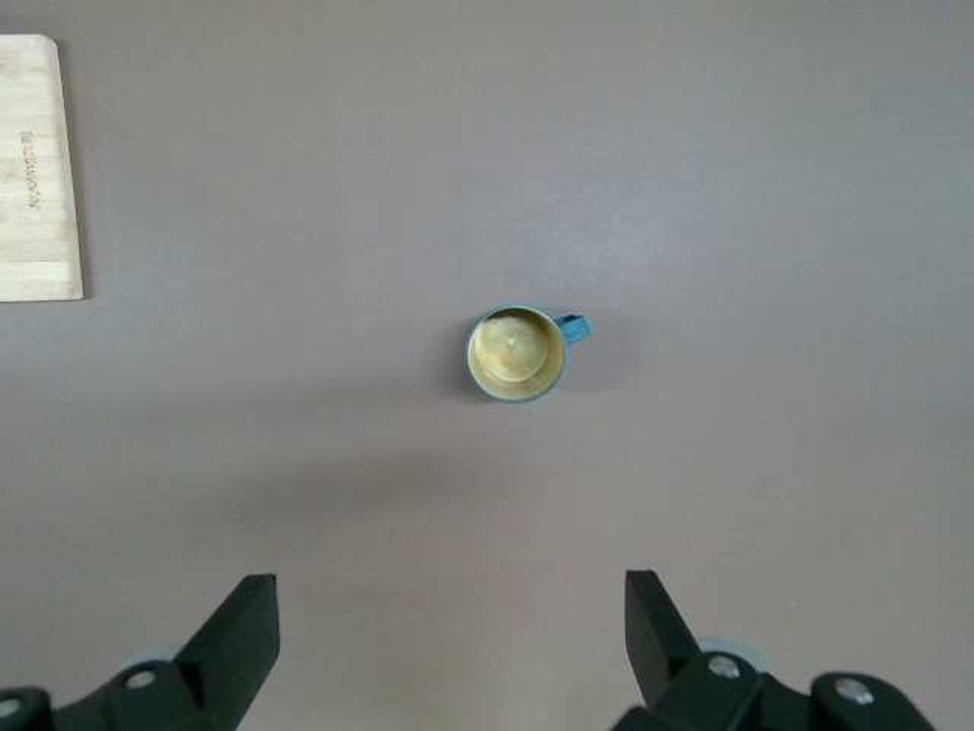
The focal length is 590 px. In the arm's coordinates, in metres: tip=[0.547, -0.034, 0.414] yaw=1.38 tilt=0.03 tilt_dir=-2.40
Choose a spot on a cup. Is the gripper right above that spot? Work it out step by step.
Cup: at (519, 343)
Where the gripper would land: (485, 390)
Error right in the image ≈ 0.033 m
Error up in the image ≈ 0.042 m
Image right, in the arm's axes = (cos(yaw), sin(yaw)) = (cos(1.38), sin(1.38)) = (0.190, 0.982)
Image up, in the arm's axes = (-sin(yaw), cos(yaw)) = (-0.982, 0.190)
Move = error right × image right + error up × image up = 0.033 × (0.190, 0.982) + 0.042 × (-0.982, 0.190) = (-0.035, 0.040) m
Goal = tip + move = (0.547, -0.034) + (-0.035, 0.040) = (0.512, 0.006) m
Distance to move = √((-0.035)² + 0.040²) = 0.053 m
Lined up (within 0.02 m)? 0.053 ≥ 0.02, so no
